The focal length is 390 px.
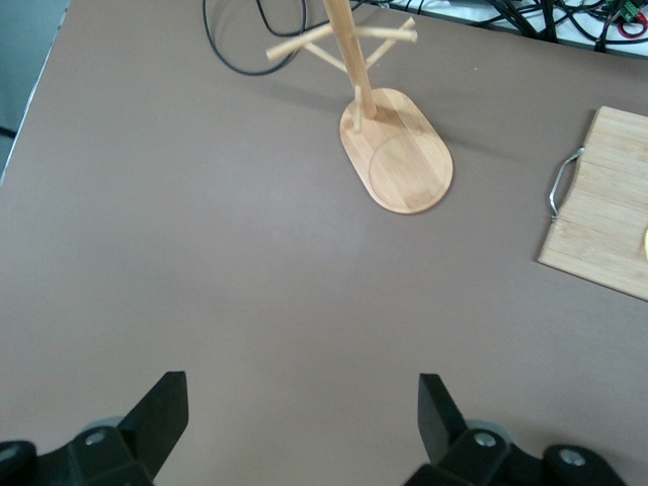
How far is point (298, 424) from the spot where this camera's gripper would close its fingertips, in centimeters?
51.2

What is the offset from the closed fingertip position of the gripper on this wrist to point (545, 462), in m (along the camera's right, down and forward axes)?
(0.065, -0.008, -0.066)

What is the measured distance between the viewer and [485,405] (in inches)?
22.32

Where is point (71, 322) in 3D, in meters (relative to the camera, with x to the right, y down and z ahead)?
(-0.486, 0.143, 0.740)

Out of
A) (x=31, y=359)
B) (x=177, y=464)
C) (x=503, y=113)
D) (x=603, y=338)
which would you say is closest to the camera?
(x=603, y=338)

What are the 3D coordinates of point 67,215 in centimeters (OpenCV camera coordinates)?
(-51.2, -6.4, 76.7)

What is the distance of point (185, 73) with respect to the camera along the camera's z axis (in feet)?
2.420

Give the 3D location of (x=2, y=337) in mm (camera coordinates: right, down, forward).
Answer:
(-643, 179, 771)

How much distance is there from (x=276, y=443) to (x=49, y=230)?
23.82 inches

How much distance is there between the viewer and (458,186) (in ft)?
1.986

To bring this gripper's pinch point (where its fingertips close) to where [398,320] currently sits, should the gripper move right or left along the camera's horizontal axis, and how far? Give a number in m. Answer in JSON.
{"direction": "right", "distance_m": 0.120}

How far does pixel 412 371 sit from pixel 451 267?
167 mm

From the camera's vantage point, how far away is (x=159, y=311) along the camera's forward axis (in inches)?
27.56

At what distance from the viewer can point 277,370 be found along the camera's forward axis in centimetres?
64.1

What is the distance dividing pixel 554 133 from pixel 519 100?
0.071m

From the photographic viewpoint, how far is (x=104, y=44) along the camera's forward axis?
0.788m

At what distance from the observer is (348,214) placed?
0.641m

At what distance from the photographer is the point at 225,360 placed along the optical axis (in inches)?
26.11

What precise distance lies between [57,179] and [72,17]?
0.345 m

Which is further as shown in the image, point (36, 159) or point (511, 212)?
point (36, 159)

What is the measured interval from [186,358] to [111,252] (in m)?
0.251

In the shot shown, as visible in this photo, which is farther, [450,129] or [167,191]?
[167,191]

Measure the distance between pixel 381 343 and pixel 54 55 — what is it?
88.0cm

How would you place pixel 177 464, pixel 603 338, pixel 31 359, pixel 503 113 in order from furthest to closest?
1. pixel 31 359
2. pixel 177 464
3. pixel 503 113
4. pixel 603 338

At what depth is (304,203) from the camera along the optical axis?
2.165 feet

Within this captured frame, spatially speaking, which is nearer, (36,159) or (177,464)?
(177,464)

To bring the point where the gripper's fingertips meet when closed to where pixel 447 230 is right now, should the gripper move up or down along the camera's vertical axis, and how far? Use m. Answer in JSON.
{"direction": "up", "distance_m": 0.088}
